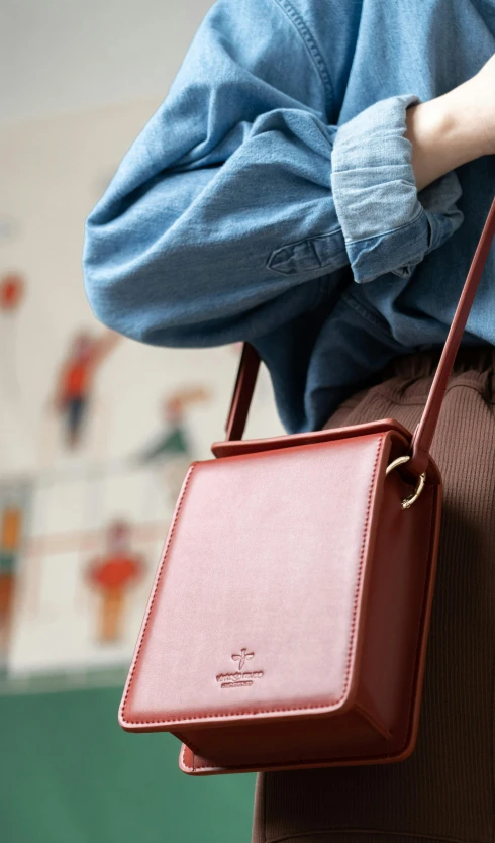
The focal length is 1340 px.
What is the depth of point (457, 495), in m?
0.927
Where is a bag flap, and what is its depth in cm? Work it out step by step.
Pixel: (261, 587)
Opposite edges: (174, 729), (350, 438)
Span in pixels = √((350 − 174)² + (729 − 438)²) = 340 px
Physical span ≈ 22.4 cm
Distance = focal length × physical span ÷ span in pixels = 1340 × 22.4 ÷ 340 = 88.3 cm
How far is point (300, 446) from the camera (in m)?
0.935
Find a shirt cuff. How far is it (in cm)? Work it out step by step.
Pixel: (388, 193)
Opposite edges: (370, 106), (402, 276)
Span in pixels = √((402 − 370)² + (276 − 106)²) = 173 px
Physical span ≈ 12.5 cm
Distance = focal length × physical span ÷ span in pixels = 1340 × 12.5 ÷ 173 = 96.8 cm
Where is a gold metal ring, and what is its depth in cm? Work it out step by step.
Pixel: (418, 485)
Opposite edges: (398, 457), (415, 500)
Span in pixels = √((415 − 398)² + (500 − 457)²) = 46 px
Physical span ≈ 3.1 cm
Distance = focal length × physical span ÷ span in pixels = 1340 × 3.1 ÷ 46 = 90.3 cm
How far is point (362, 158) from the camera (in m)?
0.970
